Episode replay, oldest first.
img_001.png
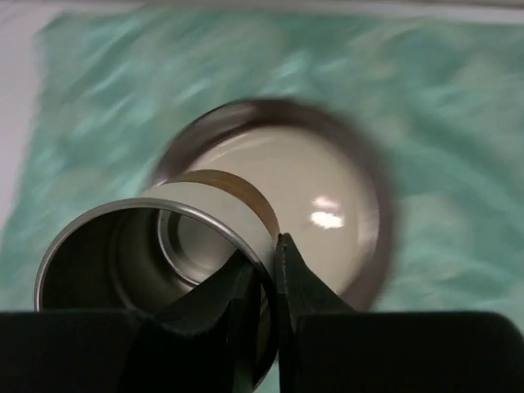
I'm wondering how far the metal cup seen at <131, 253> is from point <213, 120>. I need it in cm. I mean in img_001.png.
21.6 centimetres
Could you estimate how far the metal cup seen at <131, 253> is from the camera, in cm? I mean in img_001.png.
15.7 centimetres
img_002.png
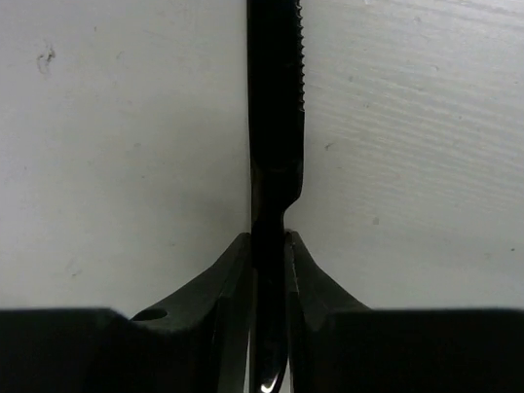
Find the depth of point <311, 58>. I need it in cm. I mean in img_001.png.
35.7 centimetres
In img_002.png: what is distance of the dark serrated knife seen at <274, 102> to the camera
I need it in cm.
13.2 centimetres
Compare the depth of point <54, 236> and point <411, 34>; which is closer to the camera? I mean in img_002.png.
point <411, 34>
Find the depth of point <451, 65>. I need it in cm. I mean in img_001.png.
34.2 centimetres
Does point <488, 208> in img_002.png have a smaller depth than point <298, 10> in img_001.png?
yes
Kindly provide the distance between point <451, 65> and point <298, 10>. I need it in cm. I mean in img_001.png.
16.2 centimetres
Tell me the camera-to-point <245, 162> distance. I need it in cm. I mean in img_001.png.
35.3 centimetres
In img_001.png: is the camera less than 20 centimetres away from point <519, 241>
no
